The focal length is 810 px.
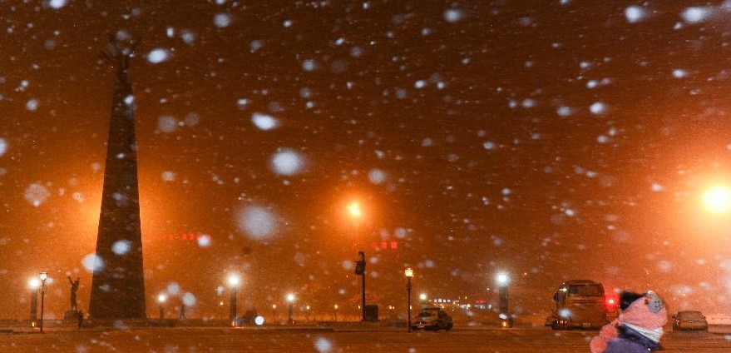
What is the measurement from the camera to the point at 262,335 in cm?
3375

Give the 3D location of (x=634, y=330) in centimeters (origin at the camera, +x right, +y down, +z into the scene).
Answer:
(159, 91, 479)

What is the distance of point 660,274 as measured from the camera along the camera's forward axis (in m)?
62.7

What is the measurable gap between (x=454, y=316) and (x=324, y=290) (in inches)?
838

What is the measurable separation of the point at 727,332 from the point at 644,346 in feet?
117

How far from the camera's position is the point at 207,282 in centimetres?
7875

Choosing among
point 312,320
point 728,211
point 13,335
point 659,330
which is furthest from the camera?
point 312,320

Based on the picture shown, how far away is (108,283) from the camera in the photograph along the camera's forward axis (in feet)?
152

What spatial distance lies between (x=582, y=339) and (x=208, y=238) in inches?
814

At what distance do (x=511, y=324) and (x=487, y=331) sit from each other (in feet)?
23.8

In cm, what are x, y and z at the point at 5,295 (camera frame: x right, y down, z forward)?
(-3036, 1006, 6825)

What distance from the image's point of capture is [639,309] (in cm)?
475

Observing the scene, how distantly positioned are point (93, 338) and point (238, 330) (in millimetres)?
7965

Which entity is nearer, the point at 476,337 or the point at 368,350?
the point at 368,350

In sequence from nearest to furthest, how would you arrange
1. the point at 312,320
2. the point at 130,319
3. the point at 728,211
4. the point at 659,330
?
1. the point at 659,330
2. the point at 728,211
3. the point at 130,319
4. the point at 312,320

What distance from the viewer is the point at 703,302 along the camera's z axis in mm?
59312

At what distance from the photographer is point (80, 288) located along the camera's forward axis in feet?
232

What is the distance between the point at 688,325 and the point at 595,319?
4577mm

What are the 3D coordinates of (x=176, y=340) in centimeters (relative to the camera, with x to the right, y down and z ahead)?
(-673, 586, 2886)

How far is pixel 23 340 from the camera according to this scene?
3055cm

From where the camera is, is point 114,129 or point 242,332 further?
point 114,129

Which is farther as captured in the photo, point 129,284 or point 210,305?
point 210,305

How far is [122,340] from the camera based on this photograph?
98.3 ft
